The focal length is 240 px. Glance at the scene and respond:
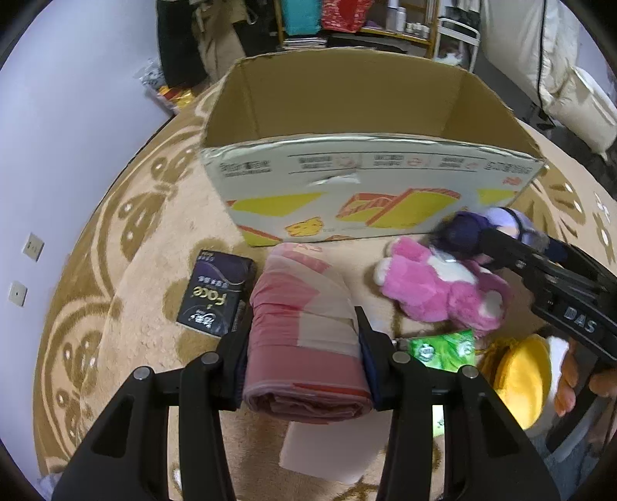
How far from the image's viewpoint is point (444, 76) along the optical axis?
165 millimetres

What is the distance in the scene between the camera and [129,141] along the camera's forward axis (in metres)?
0.812

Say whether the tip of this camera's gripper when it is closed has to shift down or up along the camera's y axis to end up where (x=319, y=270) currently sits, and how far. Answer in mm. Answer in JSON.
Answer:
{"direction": "up", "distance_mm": 25}

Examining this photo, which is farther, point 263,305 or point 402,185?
point 402,185

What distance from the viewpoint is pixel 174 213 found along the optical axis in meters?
0.220

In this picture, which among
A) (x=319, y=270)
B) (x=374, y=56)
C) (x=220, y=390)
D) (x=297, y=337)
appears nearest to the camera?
(x=220, y=390)

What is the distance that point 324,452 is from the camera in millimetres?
90

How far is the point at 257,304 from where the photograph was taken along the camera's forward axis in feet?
0.341

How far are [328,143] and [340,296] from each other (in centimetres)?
7.0

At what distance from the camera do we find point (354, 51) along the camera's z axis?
6.11 inches

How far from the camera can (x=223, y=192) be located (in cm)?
12.7

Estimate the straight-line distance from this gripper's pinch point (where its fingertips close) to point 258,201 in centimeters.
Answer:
7.0

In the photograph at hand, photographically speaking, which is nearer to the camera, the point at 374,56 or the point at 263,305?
the point at 263,305

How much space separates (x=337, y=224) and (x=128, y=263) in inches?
8.93

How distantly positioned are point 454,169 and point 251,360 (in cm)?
14.3

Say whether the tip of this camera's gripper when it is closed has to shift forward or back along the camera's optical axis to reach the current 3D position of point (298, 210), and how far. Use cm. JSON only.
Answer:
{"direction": "forward", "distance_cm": 2.0}

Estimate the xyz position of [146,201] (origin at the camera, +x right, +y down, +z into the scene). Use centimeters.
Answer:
(-20.1, -6.4, 24.8)

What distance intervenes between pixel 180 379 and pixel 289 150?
10.2 cm

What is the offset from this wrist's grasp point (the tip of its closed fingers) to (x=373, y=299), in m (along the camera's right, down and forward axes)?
(0.053, 0.002, 0.045)

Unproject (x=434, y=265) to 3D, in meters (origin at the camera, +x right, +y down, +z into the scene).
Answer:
(0.090, 0.010, 0.148)

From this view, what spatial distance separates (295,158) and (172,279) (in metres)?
0.156

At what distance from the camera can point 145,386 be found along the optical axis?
0.055 meters

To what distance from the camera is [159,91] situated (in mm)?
736

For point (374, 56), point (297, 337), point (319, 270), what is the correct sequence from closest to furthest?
point (297, 337)
point (319, 270)
point (374, 56)

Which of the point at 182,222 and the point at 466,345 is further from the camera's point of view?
the point at 182,222

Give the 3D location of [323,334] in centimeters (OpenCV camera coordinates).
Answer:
(0.7, 3.2, 8.7)

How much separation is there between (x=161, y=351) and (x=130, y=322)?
46mm
